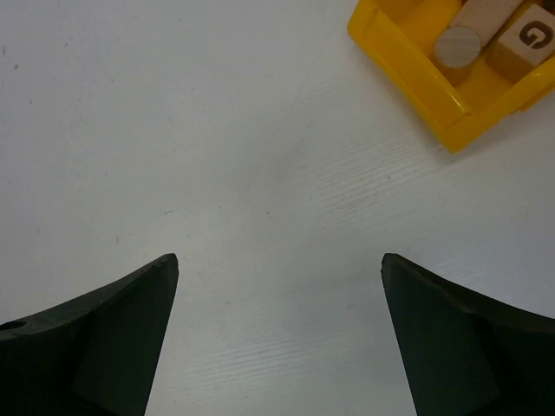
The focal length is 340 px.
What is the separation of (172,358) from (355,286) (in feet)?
0.581

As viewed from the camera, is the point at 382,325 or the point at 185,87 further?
the point at 185,87

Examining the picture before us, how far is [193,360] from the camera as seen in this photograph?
0.974 ft

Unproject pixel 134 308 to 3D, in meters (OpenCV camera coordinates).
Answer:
(-0.047, 0.030, 0.106)

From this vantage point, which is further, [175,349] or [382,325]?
[175,349]

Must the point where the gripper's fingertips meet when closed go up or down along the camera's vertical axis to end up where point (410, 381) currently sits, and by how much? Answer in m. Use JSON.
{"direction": "down", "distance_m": 0.041}

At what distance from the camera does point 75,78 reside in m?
0.344

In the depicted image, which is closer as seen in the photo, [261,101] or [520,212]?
[520,212]

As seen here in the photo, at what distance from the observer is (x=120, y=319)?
0.097 metres

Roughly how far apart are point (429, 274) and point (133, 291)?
0.315 ft

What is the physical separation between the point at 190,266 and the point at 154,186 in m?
0.081

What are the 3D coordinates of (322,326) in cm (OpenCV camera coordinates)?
(2.9, 8.8, 26.7)

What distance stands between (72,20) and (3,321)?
0.329m

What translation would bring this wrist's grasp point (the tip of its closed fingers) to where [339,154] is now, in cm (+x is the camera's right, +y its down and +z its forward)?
(4.4, -6.4, 11.8)

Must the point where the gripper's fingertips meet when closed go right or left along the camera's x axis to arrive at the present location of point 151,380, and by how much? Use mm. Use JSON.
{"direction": "left", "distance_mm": 46}

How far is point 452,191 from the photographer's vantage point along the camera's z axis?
9.65 inches

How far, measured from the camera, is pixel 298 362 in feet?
0.889

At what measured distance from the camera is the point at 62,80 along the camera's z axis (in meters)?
0.349

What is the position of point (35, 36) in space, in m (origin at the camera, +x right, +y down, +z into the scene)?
(-0.266, -0.189, 0.361)

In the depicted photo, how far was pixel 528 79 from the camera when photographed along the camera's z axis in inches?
7.17

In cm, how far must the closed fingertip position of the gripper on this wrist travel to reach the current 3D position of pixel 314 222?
12.5

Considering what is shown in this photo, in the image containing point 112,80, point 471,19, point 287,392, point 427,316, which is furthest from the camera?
point 112,80

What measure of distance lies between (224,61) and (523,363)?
0.300 meters

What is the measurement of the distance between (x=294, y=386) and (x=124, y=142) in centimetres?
26.8

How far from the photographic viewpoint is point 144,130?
31.9cm

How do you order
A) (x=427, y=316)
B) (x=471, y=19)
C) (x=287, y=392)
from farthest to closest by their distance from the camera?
1. (x=287, y=392)
2. (x=471, y=19)
3. (x=427, y=316)

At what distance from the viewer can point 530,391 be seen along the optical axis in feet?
0.207
